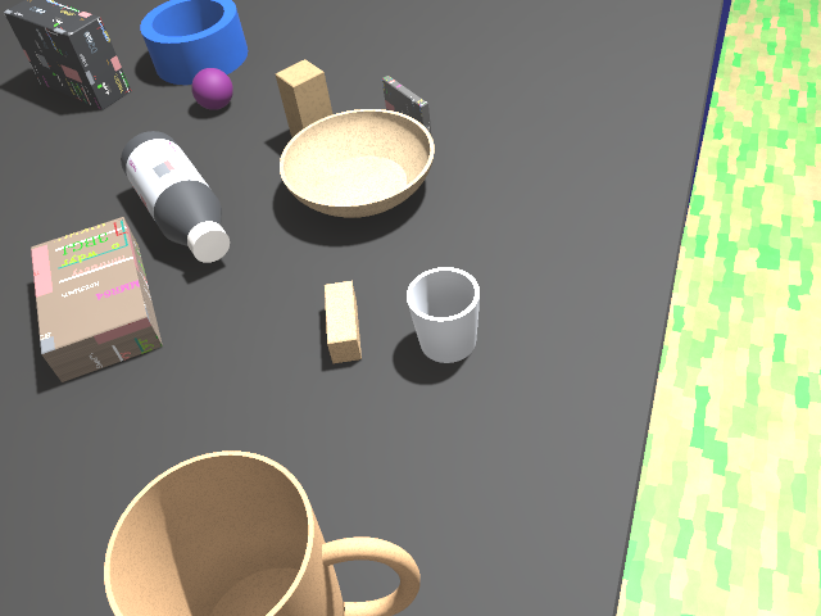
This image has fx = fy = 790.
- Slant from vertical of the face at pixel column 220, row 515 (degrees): 2
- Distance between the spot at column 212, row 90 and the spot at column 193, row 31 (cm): 15.7
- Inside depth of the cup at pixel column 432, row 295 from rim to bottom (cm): 4.5
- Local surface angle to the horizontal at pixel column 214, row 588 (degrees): 85
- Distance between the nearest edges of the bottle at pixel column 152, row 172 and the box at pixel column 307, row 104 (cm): 9.9
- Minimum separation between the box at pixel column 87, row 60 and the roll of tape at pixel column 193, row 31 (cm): 3.4
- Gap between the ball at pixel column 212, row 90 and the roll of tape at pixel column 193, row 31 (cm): 3.0
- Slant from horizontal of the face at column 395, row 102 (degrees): 90
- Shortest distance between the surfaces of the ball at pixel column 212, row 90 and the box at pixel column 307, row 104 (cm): 8.3
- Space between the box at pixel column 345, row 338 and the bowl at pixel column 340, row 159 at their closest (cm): 6.9
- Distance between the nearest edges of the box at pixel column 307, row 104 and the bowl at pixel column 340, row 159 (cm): 1.5
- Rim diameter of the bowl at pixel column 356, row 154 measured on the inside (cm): 12.3
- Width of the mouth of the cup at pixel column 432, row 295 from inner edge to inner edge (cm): 4.2
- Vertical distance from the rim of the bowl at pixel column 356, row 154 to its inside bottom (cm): 3.2
